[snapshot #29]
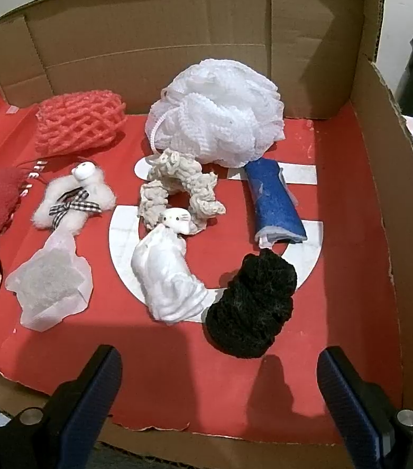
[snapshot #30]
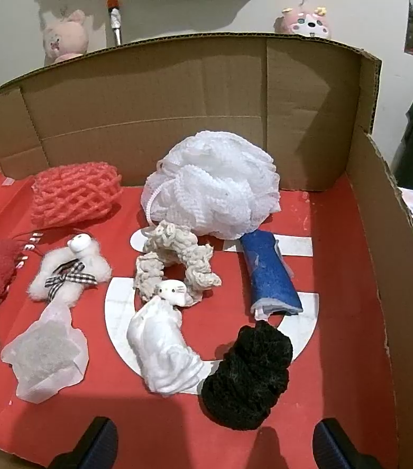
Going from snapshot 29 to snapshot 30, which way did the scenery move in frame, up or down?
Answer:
down
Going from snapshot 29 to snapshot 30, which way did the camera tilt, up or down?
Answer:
up
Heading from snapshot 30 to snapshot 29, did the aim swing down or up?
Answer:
down
